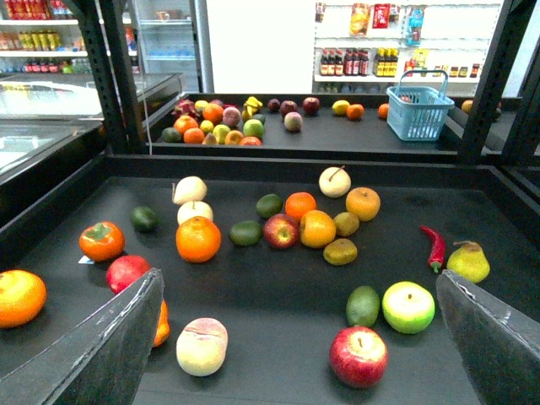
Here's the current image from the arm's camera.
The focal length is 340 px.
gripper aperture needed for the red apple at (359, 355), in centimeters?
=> ~8.0 cm
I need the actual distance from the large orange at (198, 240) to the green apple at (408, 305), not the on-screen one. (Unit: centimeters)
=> ~41.5 cm
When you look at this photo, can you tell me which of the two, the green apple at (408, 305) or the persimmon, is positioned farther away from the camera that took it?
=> the persimmon
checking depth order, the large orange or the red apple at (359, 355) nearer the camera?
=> the red apple
